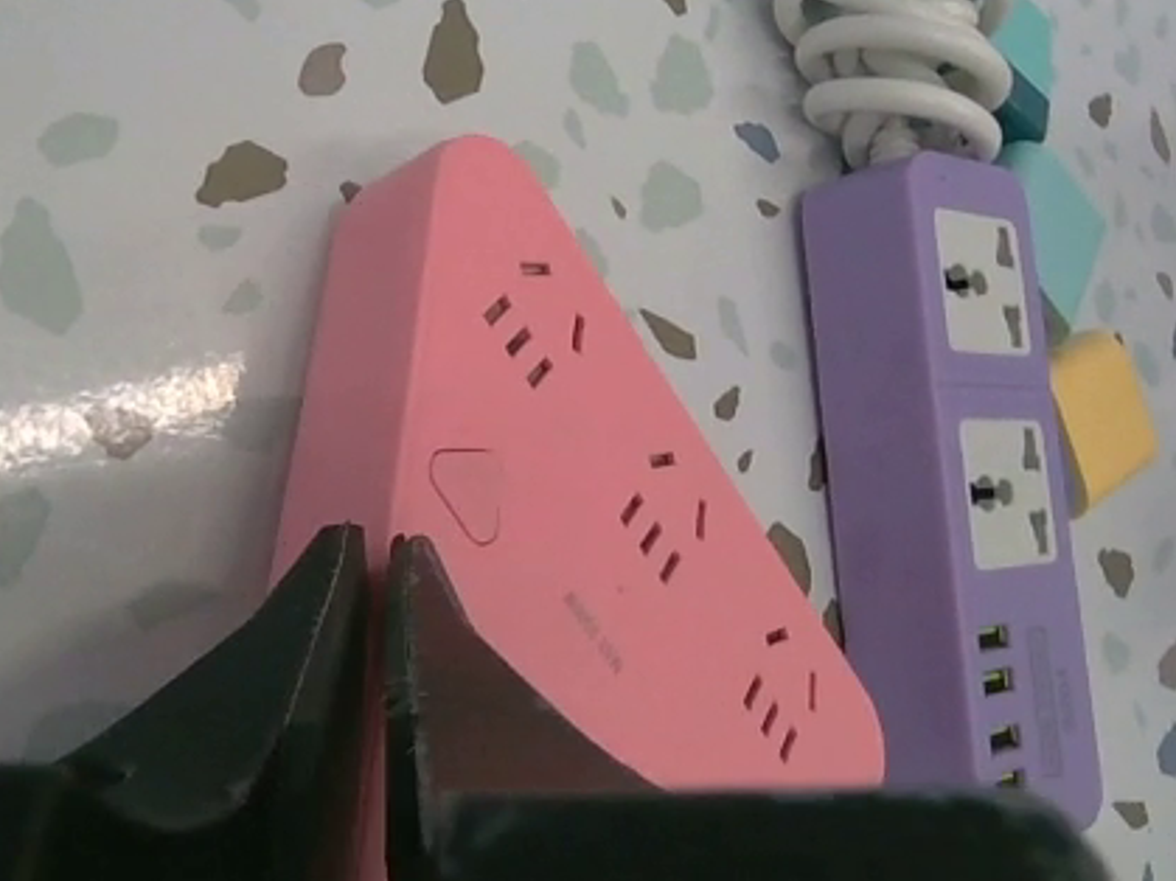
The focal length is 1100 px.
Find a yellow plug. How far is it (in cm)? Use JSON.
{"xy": [1107, 430], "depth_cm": 29.0}
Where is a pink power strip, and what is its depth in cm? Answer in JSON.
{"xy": [489, 411], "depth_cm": 17.1}
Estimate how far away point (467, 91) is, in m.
0.229
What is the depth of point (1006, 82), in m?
0.257
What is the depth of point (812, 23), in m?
0.275
